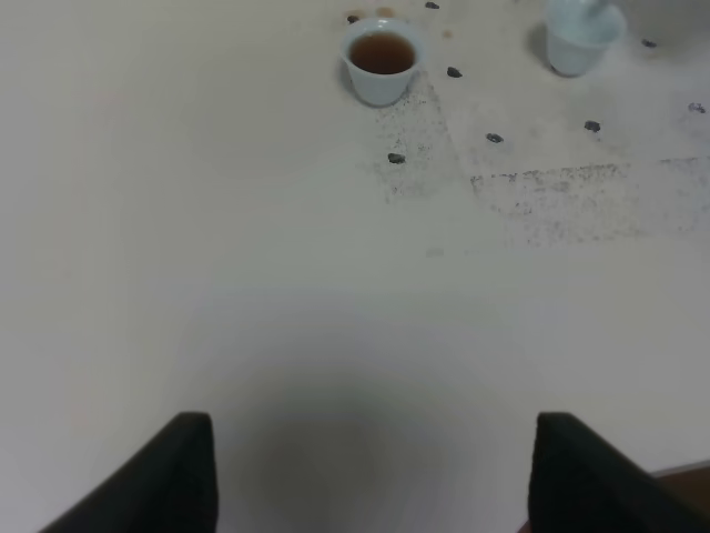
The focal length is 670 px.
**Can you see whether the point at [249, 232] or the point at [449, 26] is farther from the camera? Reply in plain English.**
Comparing how far the point at [249, 232] and the point at [449, 26] are from the camera, the farther is the point at [449, 26].

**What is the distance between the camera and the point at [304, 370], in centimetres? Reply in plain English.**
The point at [304, 370] is at a depth of 35.8 centimetres.

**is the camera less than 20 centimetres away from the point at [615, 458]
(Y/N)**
Y

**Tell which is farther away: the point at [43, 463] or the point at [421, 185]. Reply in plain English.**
Between the point at [43, 463] and the point at [421, 185], the greater distance from the camera belongs to the point at [421, 185].

